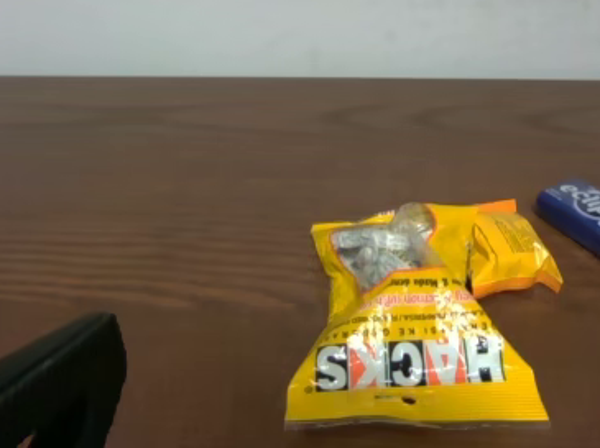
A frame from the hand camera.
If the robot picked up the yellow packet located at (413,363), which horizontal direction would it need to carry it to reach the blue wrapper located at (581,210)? Right
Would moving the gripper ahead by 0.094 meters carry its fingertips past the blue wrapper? No
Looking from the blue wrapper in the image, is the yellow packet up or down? Down
